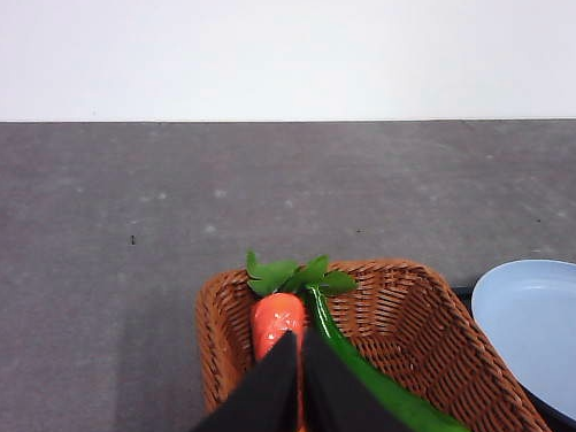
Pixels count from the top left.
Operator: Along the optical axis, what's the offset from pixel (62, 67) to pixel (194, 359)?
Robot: -11 in
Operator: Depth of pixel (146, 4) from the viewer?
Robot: 27 in
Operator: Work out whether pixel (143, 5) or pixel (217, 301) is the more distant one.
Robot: Pixel (143, 5)
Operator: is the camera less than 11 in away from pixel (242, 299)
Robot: No
